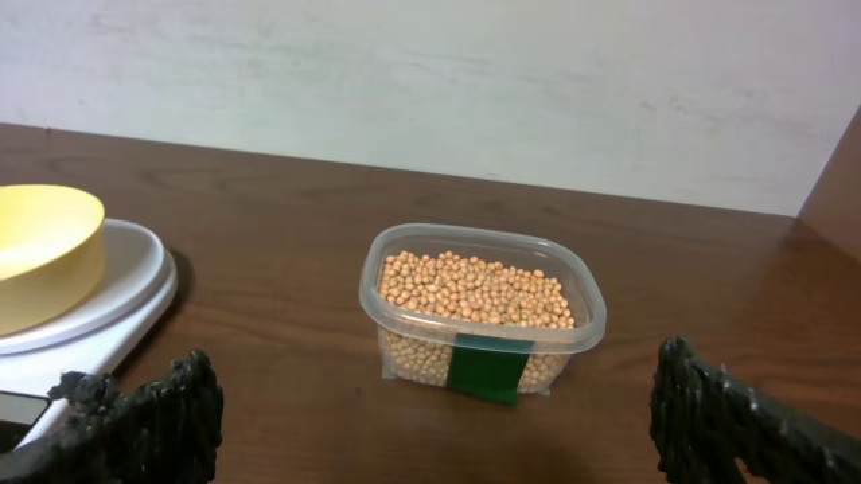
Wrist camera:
Operator: how far r the fingers from the white digital kitchen scale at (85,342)
Round it. Use a full sentence.
Robot: The gap from the gripper tips to the white digital kitchen scale is around 27 centimetres.
Operator: would 10 centimetres of forward travel leave the gripper short of the green label
Robot: yes
Operator: How far do the fingertips need to slide left or right to match up with the pale-yellow round shallow bowl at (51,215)? Round it. Use a full sentence.
Robot: Measured sideways from the fingers, the position of the pale-yellow round shallow bowl is 26 centimetres to the left.
Operator: Lateral offset, tool tip to the green label? Round it. Use a full sentence.
Robot: Lining my fingers up with the green label takes a sideways move of 4 centimetres to the right.
Operator: What is the forward (approach-axis) distance from the jaw tips to the pale-yellow round shallow bowl? Round it. Use a full sentence.
Robot: The approach-axis offset between the TCP and the pale-yellow round shallow bowl is 21 centimetres.
